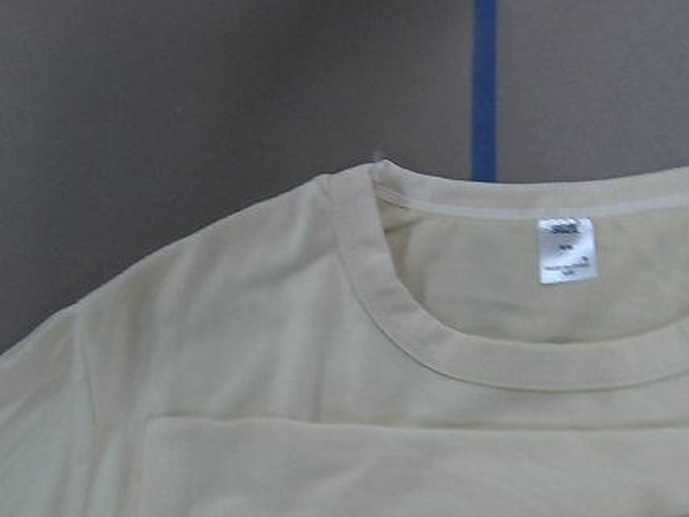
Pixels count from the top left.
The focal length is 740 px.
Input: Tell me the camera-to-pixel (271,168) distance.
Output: Approximately 0.33 m.
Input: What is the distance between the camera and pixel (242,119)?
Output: The camera is 0.33 m from pixel (242,119).
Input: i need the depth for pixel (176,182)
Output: I'd estimate 0.33 m.
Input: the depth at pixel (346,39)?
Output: 0.34 m or so.
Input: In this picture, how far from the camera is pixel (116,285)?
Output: Its depth is about 0.32 m.
